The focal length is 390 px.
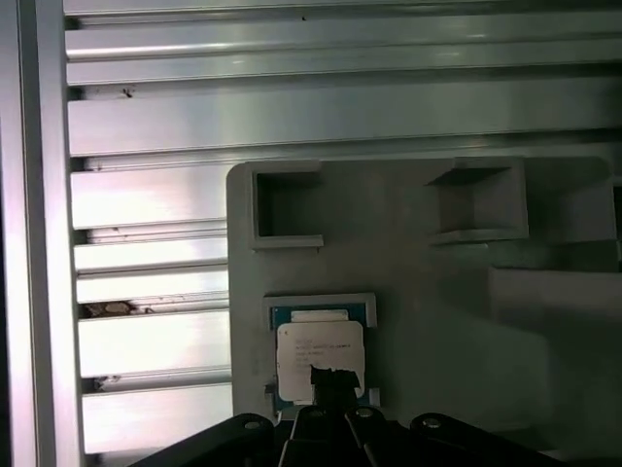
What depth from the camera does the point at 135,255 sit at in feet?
0.685

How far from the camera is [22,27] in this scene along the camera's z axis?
21.0 centimetres

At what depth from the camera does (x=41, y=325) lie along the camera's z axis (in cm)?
20.4

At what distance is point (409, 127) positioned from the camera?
218 mm

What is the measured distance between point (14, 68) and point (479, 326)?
291 millimetres

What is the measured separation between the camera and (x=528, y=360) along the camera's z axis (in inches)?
8.26

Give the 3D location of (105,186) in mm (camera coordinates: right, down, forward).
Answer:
(-111, -29, 209)

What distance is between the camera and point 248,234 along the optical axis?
16.7 cm

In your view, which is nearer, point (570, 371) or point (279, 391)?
point (279, 391)

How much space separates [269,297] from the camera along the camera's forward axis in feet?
0.635

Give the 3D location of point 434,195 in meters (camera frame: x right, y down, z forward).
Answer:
(0.068, -0.024, 0.210)

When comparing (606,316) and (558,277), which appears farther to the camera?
(558,277)

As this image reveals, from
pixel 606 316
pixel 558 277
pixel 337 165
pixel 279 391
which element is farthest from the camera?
pixel 337 165

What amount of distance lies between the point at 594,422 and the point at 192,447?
0.225 meters

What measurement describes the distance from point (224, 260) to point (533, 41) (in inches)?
8.71

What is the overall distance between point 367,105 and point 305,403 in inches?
6.41

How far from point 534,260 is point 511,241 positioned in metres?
0.016

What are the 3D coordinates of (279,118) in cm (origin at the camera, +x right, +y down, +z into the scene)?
(-1.7, -6.8, 21.5)

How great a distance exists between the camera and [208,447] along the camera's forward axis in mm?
94

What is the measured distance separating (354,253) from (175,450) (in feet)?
0.443

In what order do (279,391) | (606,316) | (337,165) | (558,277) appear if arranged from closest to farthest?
(606,316) < (558,277) < (279,391) < (337,165)

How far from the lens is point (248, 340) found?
0.663 feet
